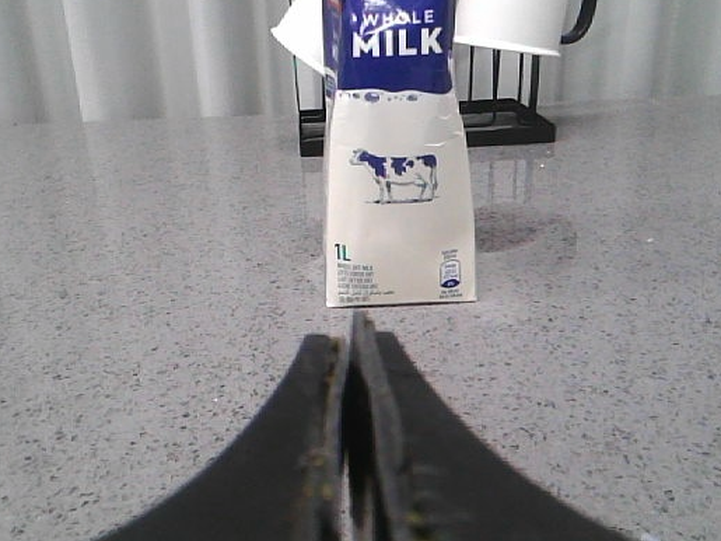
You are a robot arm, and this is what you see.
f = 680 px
> how far is it point (x=504, y=76) to point (x=80, y=400)
I need it in cm.
62.7cm.
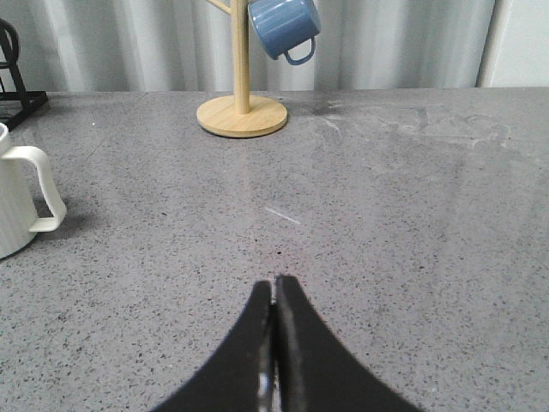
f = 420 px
> how far is it point (x=219, y=371) to point (x=134, y=378)
I need it in cm.
21.9cm.
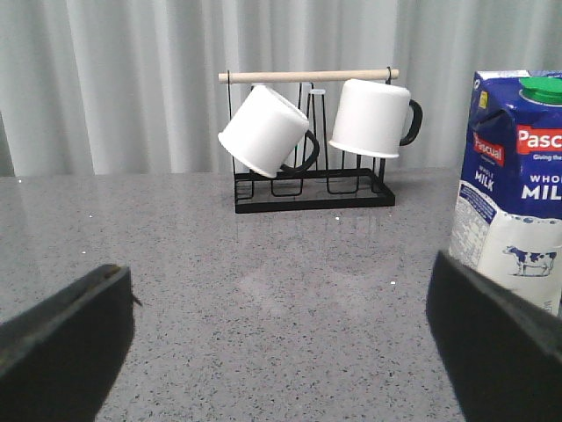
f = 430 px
> how far is it point (x=176, y=312) to point (x=282, y=67)
I need it in cm.
47.2cm.
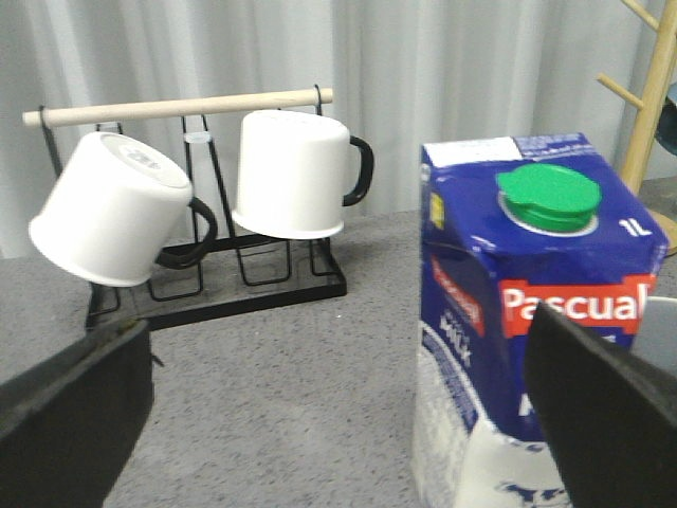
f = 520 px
> how far is it point (x=217, y=38) to point (x=152, y=199)
I need it in cm.
24.2cm.
